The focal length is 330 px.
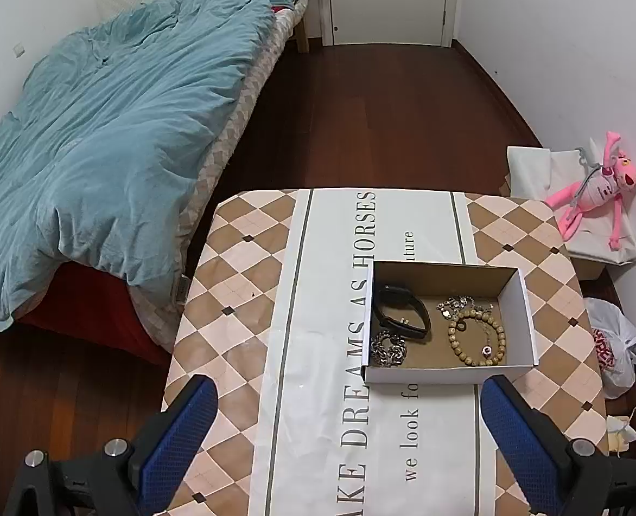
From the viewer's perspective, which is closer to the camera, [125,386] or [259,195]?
[259,195]

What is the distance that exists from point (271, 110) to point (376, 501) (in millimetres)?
1633

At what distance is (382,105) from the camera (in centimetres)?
147.3

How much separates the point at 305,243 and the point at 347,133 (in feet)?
3.385

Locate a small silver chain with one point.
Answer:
(456, 304)

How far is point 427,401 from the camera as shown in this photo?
1.075 ft

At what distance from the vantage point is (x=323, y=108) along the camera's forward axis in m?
1.504

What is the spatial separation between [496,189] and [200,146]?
103.3cm

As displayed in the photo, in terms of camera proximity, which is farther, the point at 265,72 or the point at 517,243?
the point at 265,72

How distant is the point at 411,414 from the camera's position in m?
0.322

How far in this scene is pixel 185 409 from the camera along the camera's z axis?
3.44 inches

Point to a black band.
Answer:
[402,317]

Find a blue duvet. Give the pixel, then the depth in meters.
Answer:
(101, 141), 0.433 meters

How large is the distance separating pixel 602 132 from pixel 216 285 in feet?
3.747

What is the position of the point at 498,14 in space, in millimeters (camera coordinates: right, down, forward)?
(882, -1292, 1184)

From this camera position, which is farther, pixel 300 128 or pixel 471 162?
pixel 300 128

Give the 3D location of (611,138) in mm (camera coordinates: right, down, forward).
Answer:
(802, -360, 612)

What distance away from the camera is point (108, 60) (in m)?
1.150

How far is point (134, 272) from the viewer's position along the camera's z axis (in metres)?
0.420

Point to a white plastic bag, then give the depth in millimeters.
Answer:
[614, 347], 527 millimeters

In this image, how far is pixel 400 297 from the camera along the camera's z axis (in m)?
0.384

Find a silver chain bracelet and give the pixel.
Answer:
(388, 348)

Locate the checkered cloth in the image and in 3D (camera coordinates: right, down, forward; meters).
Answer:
(247,326), at (-0.089, 0.084, 0.406)
